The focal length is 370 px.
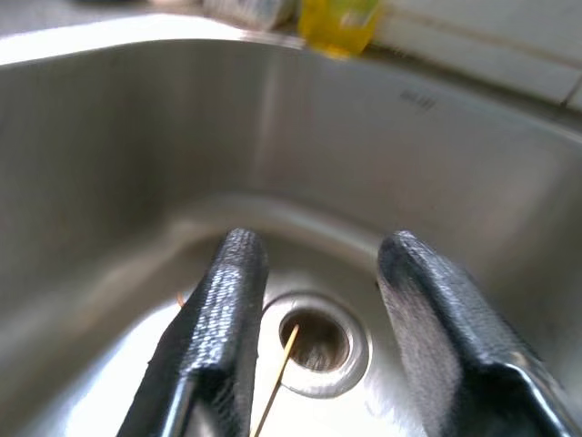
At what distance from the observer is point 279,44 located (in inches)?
12.99

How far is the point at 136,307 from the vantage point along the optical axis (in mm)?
329

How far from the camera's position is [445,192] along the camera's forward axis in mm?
347

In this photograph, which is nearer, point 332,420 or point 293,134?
point 332,420

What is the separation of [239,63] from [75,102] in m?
0.141

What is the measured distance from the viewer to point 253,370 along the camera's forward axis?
0.072m

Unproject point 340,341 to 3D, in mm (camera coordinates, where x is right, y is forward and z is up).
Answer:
(47, 346, -120)

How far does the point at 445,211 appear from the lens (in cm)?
35.5

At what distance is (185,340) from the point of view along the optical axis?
61 mm

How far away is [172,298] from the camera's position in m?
0.346

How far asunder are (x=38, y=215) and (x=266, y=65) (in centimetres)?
22.1

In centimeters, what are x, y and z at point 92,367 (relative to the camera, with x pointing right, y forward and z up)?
(-15.4, 28.5, -11.9)

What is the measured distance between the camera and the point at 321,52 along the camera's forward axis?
1.090ft

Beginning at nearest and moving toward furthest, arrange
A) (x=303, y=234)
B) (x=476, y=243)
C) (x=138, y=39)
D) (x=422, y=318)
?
(x=422, y=318)
(x=138, y=39)
(x=476, y=243)
(x=303, y=234)

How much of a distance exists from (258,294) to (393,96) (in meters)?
0.298

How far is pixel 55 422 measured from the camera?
25.5 centimetres

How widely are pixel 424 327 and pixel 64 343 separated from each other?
0.993 feet

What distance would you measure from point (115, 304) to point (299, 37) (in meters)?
0.294

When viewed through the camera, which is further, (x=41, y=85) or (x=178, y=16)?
(x=178, y=16)

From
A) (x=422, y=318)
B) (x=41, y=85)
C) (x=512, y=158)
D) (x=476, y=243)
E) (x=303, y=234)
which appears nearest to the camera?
(x=422, y=318)

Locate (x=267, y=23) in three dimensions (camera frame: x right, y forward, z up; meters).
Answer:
(-0.021, 0.340, 0.177)

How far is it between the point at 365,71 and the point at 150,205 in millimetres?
236

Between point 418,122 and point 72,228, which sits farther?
point 418,122
